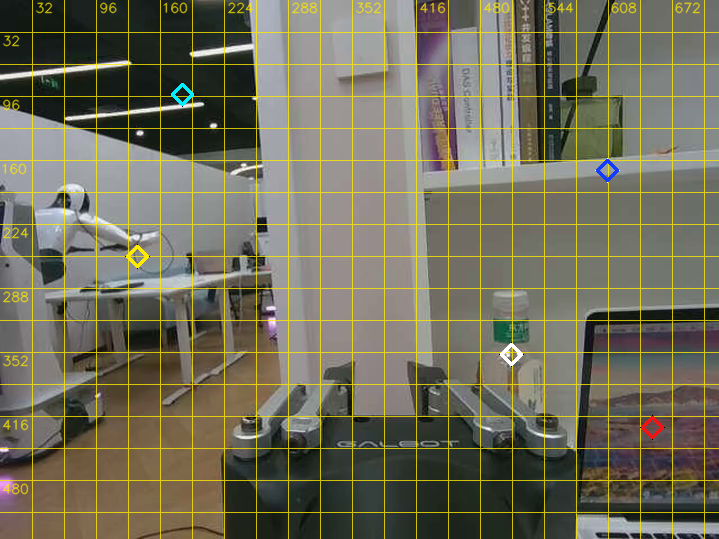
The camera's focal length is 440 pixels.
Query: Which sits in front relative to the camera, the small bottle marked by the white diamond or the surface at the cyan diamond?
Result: small bottle marked by the white diamond
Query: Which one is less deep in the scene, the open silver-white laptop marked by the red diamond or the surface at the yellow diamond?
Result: open silver-white laptop marked by the red diamond
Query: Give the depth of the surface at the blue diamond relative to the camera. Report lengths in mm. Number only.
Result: 455
